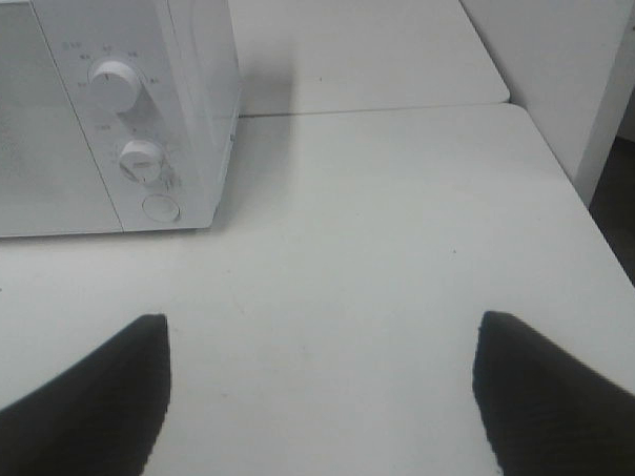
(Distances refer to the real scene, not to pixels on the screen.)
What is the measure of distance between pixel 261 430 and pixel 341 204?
0.27 m

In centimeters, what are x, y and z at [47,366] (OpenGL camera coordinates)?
(-22.9, -10.8, -45.7)

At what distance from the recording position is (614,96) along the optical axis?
1.722 ft

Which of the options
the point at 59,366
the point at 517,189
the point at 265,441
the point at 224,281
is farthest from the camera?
the point at 517,189

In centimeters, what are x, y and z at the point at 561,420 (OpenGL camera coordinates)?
(3.9, -2.9, -8.6)

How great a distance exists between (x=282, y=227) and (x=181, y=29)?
222 mm

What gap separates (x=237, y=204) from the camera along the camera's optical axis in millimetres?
604

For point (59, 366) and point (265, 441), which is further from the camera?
point (59, 366)

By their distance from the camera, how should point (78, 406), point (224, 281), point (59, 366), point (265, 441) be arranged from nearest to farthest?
point (78, 406)
point (265, 441)
point (59, 366)
point (224, 281)

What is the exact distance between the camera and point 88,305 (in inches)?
19.89

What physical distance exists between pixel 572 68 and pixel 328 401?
1.484ft

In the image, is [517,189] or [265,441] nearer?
[265,441]

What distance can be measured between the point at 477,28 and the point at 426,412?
723 mm

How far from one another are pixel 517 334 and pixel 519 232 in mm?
473

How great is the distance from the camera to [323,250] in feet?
1.77

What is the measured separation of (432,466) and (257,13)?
895 mm

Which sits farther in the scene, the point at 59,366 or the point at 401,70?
the point at 401,70

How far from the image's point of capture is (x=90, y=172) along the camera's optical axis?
497 millimetres

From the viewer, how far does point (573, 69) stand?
0.58 metres

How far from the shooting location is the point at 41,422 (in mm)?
75

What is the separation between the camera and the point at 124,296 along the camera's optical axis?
1.671 feet

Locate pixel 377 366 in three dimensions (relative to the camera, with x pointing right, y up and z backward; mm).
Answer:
(50, -105, -436)

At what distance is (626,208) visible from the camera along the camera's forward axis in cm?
169.0
